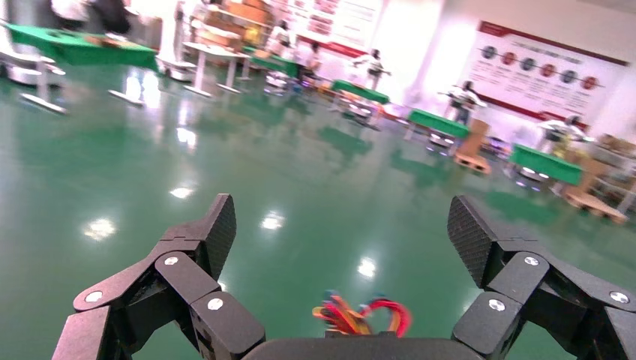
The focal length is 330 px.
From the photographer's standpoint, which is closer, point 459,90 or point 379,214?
point 379,214

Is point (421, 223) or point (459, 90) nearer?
point (421, 223)

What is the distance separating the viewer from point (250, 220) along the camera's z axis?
7.646 feet

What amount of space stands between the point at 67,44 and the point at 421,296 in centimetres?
358.8

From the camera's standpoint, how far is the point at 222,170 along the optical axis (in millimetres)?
2859

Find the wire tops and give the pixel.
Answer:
(362,315)

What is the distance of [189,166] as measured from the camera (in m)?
2.759

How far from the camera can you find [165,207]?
220.2 centimetres

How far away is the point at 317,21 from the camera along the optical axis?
5.979 meters

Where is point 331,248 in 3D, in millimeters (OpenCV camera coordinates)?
(77, 451, 2273)

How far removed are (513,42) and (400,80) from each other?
184.9 cm

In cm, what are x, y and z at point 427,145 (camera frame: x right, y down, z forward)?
(172.0, -60.4, 521.5)

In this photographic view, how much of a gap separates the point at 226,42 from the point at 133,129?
3.342 metres

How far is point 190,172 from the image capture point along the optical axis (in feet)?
8.799

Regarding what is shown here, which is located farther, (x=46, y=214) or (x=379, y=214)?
(x=379, y=214)

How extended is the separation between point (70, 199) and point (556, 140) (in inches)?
241.19

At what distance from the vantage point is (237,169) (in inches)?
115.40

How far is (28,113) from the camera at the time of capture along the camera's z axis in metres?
2.856
